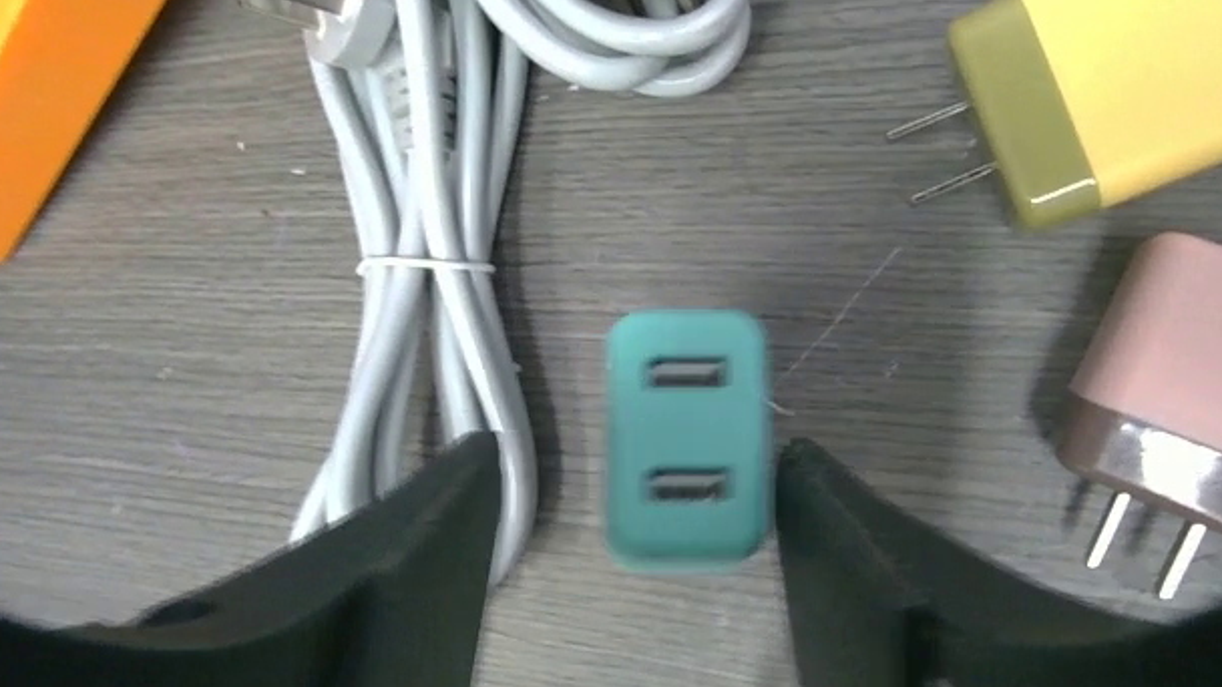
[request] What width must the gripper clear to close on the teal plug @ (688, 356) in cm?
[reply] 2.3 cm.
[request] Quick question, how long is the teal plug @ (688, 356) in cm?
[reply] 3.7 cm.
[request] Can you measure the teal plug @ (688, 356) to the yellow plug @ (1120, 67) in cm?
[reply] 8.6 cm.
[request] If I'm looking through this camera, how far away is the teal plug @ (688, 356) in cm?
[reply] 12.3 cm.
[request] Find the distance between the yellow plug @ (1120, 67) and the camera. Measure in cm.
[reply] 13.9 cm.
